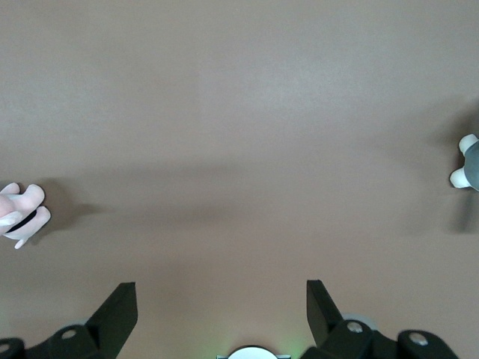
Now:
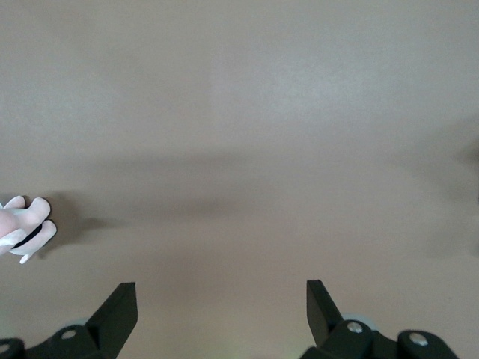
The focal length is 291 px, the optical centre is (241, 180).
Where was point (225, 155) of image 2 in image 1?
[213, 141]
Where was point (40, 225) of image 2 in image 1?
[35, 210]
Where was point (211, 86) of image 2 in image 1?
[199, 75]
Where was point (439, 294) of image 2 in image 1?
[415, 269]
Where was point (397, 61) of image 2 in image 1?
[371, 52]
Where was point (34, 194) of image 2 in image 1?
[29, 181]
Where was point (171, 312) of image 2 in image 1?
[163, 294]
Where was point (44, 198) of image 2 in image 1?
[38, 185]
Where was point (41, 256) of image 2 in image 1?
[35, 243]
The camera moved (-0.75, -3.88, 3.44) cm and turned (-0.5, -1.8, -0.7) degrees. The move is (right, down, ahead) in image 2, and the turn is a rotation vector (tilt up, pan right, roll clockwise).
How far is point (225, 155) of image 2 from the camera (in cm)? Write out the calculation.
Match in image 1: (213, 141)
Lens distortion: small
Without the rotation = (213, 141) rotated by (0.5, 1.8, 0.7) degrees = (223, 138)
Parallax in y = 138 - 155 = -17 px
Pixels from centre = 138 - 180 = -42 px
Depth = (focal length × move down - pixels from centre × move ahead) / parallax = (291 × (-3.88) - (-42) × 3.44) / (-17) = (-1129.08 - (-144.48)) / (-17) = -984.6 / (-17) = 57.9 cm
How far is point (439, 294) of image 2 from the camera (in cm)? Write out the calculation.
Match in image 1: (415, 269)
Lens distortion: small
Without the rotation = (415, 269) rotated by (0.5, 1.8, 0.7) degrees = (426, 270)
Parallax in y = 270 - 294 = -24 px
Pixels from centre = 270 - 180 = 90 px
Depth = (focal length × move down - pixels from centre × move ahead) / parallax = (291 × (-3.88) - 90 × 3.44) / (-24) = (-1129.08 - 309.6) / (-24) = -1438.68 / (-24) = 59.9 cm
